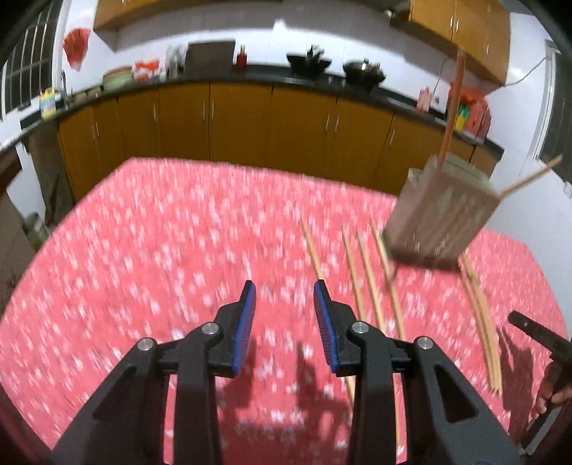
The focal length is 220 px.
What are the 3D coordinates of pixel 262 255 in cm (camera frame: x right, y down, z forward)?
(-2.5, 2.5, 24.7)

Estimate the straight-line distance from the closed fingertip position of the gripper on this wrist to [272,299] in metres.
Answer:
0.082

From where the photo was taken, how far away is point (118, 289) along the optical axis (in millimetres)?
177

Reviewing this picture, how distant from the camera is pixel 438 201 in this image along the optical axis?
0.198 meters

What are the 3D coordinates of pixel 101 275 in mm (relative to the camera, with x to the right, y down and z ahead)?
(-209, 48, 182)

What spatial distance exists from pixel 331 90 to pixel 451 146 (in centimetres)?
98.0

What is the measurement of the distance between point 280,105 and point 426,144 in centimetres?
102.3

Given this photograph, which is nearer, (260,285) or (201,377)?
(201,377)

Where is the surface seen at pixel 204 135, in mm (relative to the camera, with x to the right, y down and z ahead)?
(-527, -642, 1266)

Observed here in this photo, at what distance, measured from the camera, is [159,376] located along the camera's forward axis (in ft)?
0.187

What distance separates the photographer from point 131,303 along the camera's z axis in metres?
0.170

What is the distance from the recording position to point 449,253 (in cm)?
24.9

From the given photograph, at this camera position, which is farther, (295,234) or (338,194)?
(338,194)

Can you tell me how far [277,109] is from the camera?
1.161 m

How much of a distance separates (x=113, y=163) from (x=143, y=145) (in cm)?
28.2

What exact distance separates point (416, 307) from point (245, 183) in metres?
0.312

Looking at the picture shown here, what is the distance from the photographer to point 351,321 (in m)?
0.084

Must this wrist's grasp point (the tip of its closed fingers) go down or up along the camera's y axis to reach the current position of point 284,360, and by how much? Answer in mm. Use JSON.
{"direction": "down", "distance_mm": 71}

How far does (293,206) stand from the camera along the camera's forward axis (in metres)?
0.323

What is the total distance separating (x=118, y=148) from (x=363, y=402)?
6.121 ft

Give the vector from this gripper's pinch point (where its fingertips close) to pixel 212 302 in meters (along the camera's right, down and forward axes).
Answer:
(-0.068, 0.030, 0.062)

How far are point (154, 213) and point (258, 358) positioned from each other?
0.237 meters

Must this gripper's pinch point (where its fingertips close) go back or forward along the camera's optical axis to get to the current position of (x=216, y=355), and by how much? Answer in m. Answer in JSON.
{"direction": "back", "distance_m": 0.064}

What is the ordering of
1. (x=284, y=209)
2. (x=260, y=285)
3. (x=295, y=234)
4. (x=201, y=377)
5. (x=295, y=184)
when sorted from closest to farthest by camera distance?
(x=201, y=377)
(x=260, y=285)
(x=295, y=234)
(x=284, y=209)
(x=295, y=184)

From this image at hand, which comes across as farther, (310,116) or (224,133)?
(224,133)

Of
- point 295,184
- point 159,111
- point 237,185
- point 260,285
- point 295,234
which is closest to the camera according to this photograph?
point 260,285

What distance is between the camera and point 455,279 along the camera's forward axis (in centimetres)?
25.6
